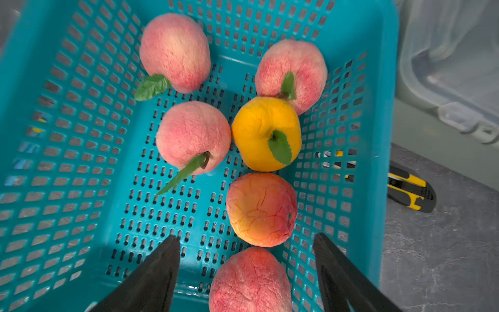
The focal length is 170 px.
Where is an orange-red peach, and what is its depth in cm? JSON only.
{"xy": [261, 209], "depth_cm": 15.2}
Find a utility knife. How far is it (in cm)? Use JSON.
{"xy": [410, 189], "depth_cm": 22.7}
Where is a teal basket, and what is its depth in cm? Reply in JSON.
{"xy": [67, 135], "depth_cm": 14.0}
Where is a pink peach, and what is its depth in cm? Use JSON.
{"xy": [249, 281], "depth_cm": 14.8}
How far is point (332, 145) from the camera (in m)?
0.17
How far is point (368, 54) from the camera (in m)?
0.16
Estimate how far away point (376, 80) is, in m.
0.14
